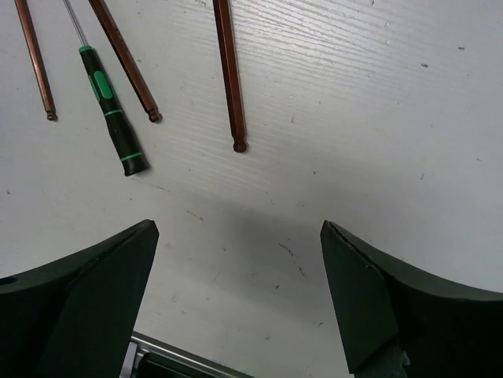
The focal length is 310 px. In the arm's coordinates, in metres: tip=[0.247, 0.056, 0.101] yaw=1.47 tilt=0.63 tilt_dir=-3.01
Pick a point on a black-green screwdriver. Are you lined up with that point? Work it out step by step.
Black-green screwdriver: pixel (113, 118)
Spot straight below the gripper: (263, 183)
Offset right in the image ≈ -0.112 m
Offset up in the image ≈ 0.047 m
Image right, in the arm's axes = (cos(yaw), sin(yaw)) = (cos(1.47), sin(1.47)) = (0.101, 0.995)
Image up, in the arm's axes = (-sin(yaw), cos(yaw)) = (-0.995, 0.101)
Move = offset right × image right + offset up × image up = -0.112 × (0.101, 0.995) + 0.047 × (-0.995, 0.101) = (-0.058, -0.107) m
Goal = tip + move = (0.247, 0.056) + (-0.058, -0.107) = (0.189, -0.051) m
Length of the move = √((-0.058)² + (-0.107)²) = 0.122 m
Lined up (within 0.02 m)? 0.122 ≥ 0.02, so no
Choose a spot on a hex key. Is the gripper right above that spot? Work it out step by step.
Hex key: pixel (228, 75)
Spot straight below the gripper: (263, 183)
Offset right in the image ≈ -0.025 m
Offset up in the image ≈ 0.077 m
Image right, in the arm's axes = (cos(yaw), sin(yaw)) = (cos(1.47), sin(1.47)) = (0.101, 0.995)
Image up, in the arm's axes = (-sin(yaw), cos(yaw)) = (-0.995, 0.101)
Move = offset right × image right + offset up × image up = -0.025 × (0.101, 0.995) + 0.077 × (-0.995, 0.101) = (-0.079, -0.017) m
Goal = tip + move = (0.247, 0.056) + (-0.079, -0.017) = (0.168, 0.039) m
Length of the move = √((-0.079)² + (-0.017)²) = 0.081 m
Lined up (within 0.02 m)? 0.081 ≥ 0.02, so no
